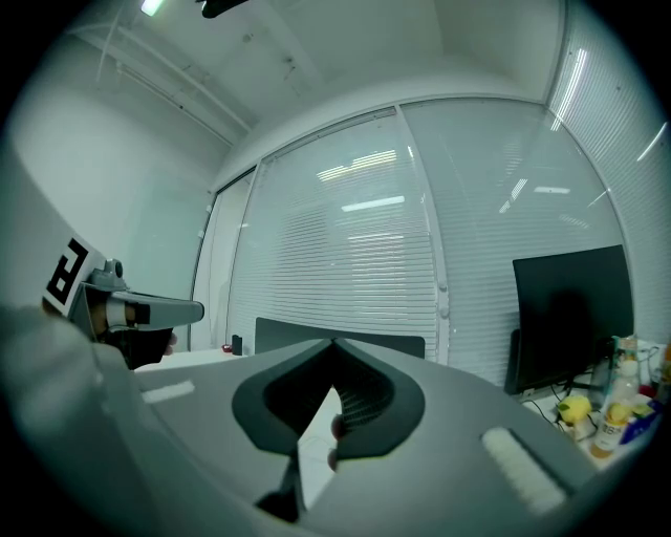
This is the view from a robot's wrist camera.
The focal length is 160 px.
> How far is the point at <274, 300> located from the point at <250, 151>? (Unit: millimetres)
approx. 1664 millimetres
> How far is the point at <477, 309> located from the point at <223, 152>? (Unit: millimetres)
approx. 2973 millimetres
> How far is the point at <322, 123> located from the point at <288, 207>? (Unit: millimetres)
approx. 751 millimetres
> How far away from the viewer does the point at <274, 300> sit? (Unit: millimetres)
approx. 780 millimetres
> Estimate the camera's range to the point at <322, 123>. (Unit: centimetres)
approx. 97.5 centimetres
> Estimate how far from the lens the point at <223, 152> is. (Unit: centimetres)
approx. 169.0 centimetres
